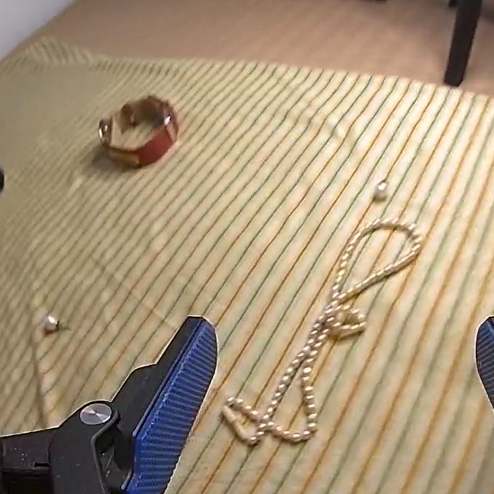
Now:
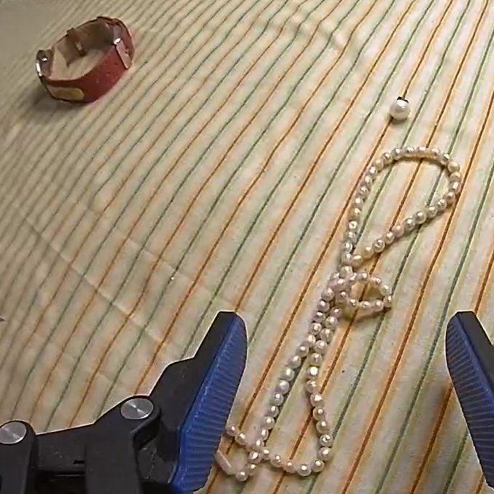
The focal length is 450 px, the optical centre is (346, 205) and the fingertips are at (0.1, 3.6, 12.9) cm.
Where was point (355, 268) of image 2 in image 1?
[340, 302]
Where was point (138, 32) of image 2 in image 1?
[181, 111]
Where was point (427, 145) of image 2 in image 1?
[399, 217]
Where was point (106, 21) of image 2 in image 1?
[156, 101]
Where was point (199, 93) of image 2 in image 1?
[233, 168]
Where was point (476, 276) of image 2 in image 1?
[425, 311]
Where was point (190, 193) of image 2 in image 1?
[225, 244]
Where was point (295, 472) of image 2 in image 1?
[290, 439]
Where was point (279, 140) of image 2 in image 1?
[292, 209]
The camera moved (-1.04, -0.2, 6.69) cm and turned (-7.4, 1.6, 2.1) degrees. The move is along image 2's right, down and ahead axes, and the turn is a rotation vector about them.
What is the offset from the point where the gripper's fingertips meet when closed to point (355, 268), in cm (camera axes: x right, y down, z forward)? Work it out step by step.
Match in image 1: (340, 302)
Lens distortion: small
Corrected for the turn = (340, 302) rotated by (7.4, -1.6, -2.1) degrees = (330, 243)
Disparity in x = 330 − 355 = -25 px
Pixels from centre = 330 − 346 = -16 px
Depth = (focal length × move right − pixels from centre × move ahead) ÷ disparity = (450 × (-1.04) − (-16) × 6.69) ÷ (-25) = (-468 − (-107.04)) ÷ (-25) = -360.96 ÷ (-25) = 14.4 cm
Right of the camera = (x − centre x) × depth ÷ focal length = (355 − 346) × 14.4 ÷ 450 = 0.3 cm
Down from the camera = (y − centre y) × depth ÷ focal length = (268 − 205) × 14.4 ÷ 450 = 2.0 cm
From the fingertips = (right, down, depth) − fingertips = (0.3, 2.0, 14.4) − (0.1, 3.6, 12.9) = (0.2, -1.6, 1.5) cm
Would closing now pinch that exact spot? no
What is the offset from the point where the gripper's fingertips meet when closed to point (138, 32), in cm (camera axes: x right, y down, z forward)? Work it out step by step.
Match in image 1: (181, 111)
Lens distortion: too large to triangulate
Depth by eye ≈ 23.6 cm
Right of the camera ≈ -12.5 cm
Down from the camera ≈ -10.4 cm
From the fingertips = (right, down, depth) − fingertips = (-12.5, -10.4, 23.6) − (0.1, 3.6, 12.9) = (-12.6, -14.0, 10.7) cm
Would closing now pinch that exact spot? no
